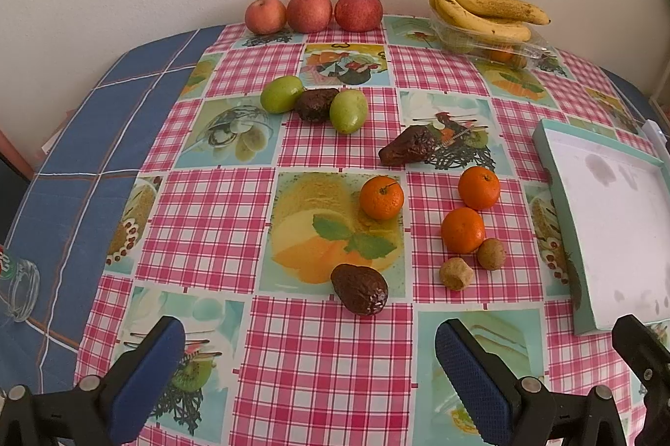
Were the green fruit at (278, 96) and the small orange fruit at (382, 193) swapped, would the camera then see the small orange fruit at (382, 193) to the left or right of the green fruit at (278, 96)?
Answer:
left
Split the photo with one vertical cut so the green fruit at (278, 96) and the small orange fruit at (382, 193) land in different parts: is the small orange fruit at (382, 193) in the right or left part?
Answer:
right
